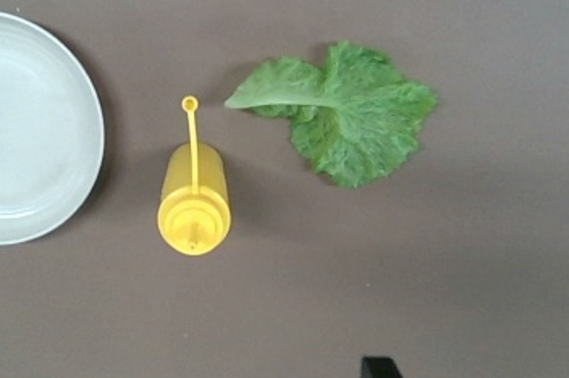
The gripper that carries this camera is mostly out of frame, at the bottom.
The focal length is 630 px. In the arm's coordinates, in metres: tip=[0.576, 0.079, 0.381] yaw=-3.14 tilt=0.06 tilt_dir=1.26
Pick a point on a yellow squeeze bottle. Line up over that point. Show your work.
Yellow squeeze bottle: at (196, 205)
Where the gripper would land: (215, 134)
Offset right in the image ≈ -0.009 m
Offset up in the image ≈ -0.022 m
Image right, in the arm's axes = (cos(yaw), sin(yaw)) = (cos(-3.14), sin(-3.14)) = (-1.000, -0.002)
Image up, in the arm's axes = (-sin(yaw), cos(yaw)) = (0.002, -1.000)
Move = offset right × image right + offset up × image up = -0.009 × (-1.000, -0.002) + (-0.022) × (0.002, -1.000) = (0.009, 0.022) m
New position = tip + move = (0.576, 0.079) + (0.009, 0.022) = (0.585, 0.101) m
Length of the move = √(0.009² + 0.022²) = 0.024 m
Lined up before the move (within 0.02 m)? 0.024 ≥ 0.02, so no
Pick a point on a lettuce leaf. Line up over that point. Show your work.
Lettuce leaf: at (354, 112)
Where the gripper would land: (215, 134)
Offset right in the image ≈ 0.116 m
Offset up in the image ≈ 0.022 m
Image right, in the arm's axes = (cos(yaw), sin(yaw)) = (cos(-3.14), sin(-3.14)) = (-1.000, -0.002)
Image up, in the arm's axes = (-sin(yaw), cos(yaw)) = (0.002, -1.000)
Move = offset right × image right + offset up × image up = 0.116 × (-1.000, -0.002) + 0.022 × (0.002, -1.000) = (-0.116, -0.022) m
New position = tip + move = (0.576, 0.079) + (-0.116, -0.022) = (0.460, 0.057) m
Length of the move = √((-0.116)² + (-0.022)²) = 0.118 m
Lined up before the move (within 0.02 m)? 0.118 ≥ 0.02, so no
